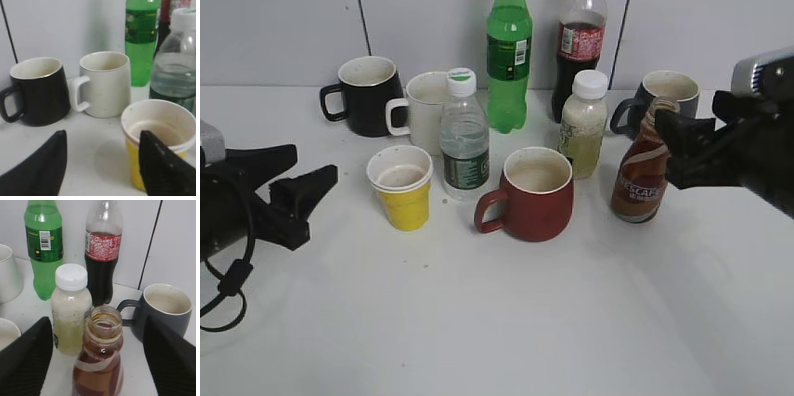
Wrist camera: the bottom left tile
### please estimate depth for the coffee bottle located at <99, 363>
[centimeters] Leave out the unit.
17.8

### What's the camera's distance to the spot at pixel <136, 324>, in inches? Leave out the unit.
13.1

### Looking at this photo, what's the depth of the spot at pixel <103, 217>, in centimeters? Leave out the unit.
30.3

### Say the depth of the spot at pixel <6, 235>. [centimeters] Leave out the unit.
48.7

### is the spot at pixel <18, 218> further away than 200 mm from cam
Yes.

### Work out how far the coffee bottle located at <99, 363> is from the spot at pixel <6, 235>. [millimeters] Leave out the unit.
435

